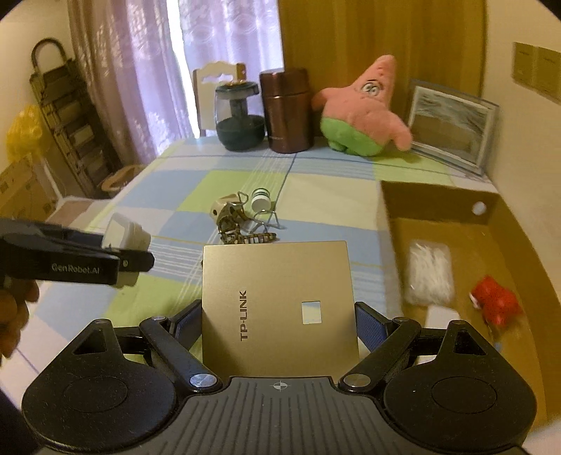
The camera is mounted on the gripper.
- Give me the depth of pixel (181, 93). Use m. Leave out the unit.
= 1.39
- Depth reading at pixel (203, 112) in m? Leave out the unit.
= 1.31
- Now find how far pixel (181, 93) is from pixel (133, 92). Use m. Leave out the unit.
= 0.42
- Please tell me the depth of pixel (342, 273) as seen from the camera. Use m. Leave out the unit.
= 0.14
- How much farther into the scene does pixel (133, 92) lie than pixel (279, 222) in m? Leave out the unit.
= 1.02
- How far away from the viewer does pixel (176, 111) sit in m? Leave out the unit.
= 1.49
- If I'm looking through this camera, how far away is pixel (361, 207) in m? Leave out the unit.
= 0.41
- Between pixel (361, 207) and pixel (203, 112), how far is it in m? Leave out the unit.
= 1.26
